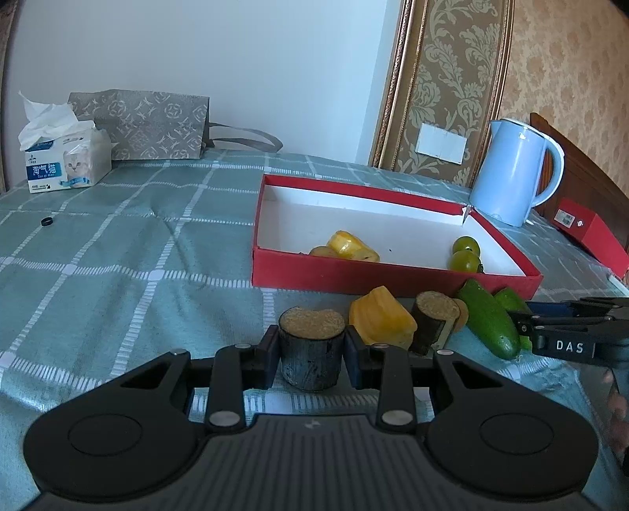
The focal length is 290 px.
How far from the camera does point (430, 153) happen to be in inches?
30.15

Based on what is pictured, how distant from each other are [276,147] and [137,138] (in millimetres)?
305

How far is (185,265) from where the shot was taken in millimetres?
222

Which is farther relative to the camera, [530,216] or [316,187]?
[530,216]

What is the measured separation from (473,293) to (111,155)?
536 mm

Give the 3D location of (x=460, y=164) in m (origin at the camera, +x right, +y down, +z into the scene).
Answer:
(0.461, -0.303, 0.798)

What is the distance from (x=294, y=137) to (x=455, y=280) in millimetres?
672

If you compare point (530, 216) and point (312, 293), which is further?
point (530, 216)

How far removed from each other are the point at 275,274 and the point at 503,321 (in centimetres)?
18.1

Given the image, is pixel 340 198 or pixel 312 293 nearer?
pixel 312 293

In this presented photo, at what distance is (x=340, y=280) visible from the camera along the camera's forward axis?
0.731 ft

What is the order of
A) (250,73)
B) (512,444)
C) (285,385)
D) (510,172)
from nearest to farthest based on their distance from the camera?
(512,444)
(285,385)
(510,172)
(250,73)

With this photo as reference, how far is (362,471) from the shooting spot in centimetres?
4.4

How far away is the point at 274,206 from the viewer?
1.146 ft

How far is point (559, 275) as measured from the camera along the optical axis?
36.6 cm

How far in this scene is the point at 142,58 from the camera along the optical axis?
553 millimetres

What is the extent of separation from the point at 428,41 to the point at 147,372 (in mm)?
890

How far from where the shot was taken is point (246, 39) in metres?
0.595

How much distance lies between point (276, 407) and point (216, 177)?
37.5 centimetres

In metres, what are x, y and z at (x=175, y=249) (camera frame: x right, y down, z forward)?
(-0.120, -0.010, 0.239)

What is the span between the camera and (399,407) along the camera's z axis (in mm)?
65

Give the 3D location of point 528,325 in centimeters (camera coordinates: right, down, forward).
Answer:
(16.6, 4.9, 17.7)

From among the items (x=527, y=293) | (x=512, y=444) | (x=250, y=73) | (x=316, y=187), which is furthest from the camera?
(x=250, y=73)
